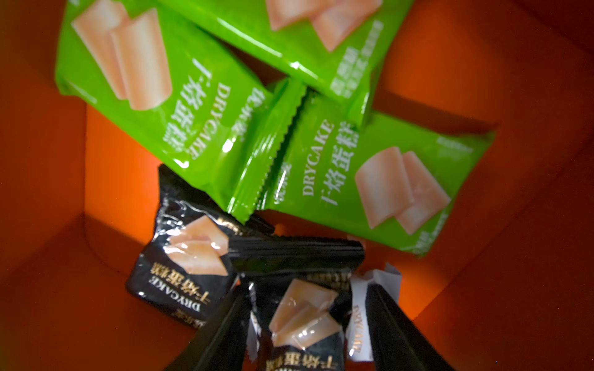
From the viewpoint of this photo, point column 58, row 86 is 6.9 centimetres away.
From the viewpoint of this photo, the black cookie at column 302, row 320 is 7.9 centimetres away.
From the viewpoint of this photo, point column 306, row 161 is 7.2 centimetres away.
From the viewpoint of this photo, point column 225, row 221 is 8.5 centimetres away.
